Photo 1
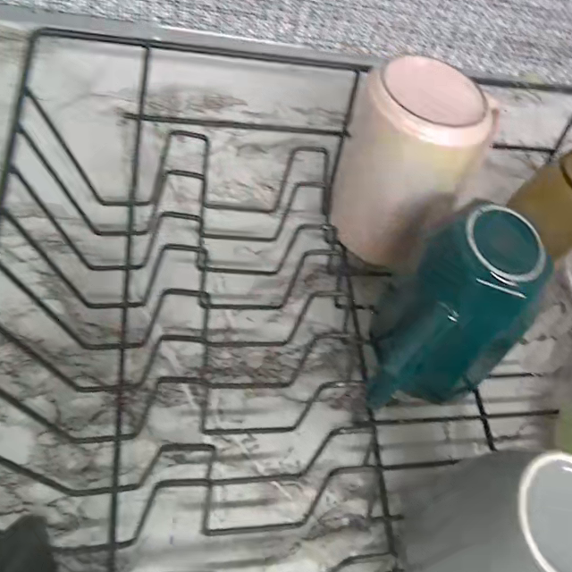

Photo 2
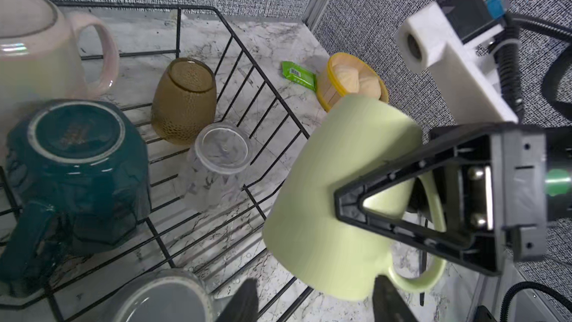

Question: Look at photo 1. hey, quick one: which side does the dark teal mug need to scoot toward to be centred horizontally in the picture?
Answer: Left.

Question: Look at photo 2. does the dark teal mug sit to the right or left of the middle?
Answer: Left.

